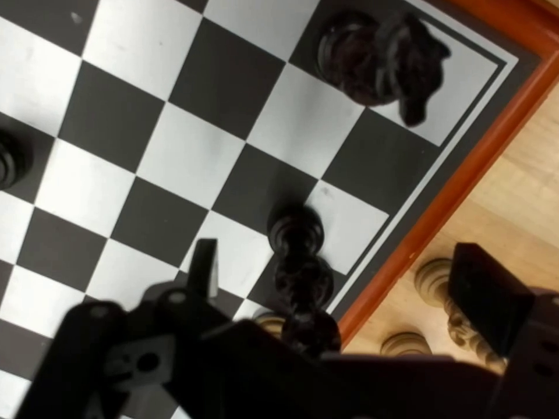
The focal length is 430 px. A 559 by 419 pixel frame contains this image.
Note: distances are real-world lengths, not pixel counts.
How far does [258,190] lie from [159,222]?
2.09 inches

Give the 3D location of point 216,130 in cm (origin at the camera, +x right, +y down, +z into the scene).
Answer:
(-2.9, -3.6, 19.4)

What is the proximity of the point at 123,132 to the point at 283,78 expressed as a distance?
7.7 centimetres

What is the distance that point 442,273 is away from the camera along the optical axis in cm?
23.7

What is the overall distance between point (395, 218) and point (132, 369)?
14.5cm

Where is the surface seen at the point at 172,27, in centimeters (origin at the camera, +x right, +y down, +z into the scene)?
(-4.5, -7.6, 17.6)

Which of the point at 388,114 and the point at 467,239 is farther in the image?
the point at 467,239

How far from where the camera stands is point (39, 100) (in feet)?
0.614

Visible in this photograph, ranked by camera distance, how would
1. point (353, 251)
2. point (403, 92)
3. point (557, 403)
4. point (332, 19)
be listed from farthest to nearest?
point (353, 251)
point (332, 19)
point (403, 92)
point (557, 403)

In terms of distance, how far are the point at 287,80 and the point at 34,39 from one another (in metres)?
0.109

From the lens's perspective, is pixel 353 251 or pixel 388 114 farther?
pixel 353 251

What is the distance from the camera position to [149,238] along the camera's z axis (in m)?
0.217

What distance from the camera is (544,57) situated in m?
0.186

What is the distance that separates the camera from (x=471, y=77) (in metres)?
0.186

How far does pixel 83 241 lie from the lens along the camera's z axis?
0.712ft

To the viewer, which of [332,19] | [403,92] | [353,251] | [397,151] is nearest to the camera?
[403,92]

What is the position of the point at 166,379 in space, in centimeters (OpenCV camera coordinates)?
(-3.0, 4.5, 11.2)

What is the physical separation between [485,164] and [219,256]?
136 millimetres

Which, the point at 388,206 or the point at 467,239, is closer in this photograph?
the point at 388,206

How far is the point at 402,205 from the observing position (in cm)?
20.9

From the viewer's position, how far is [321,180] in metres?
0.204

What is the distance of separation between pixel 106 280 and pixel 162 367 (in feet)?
0.428

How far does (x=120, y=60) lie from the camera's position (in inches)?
7.12
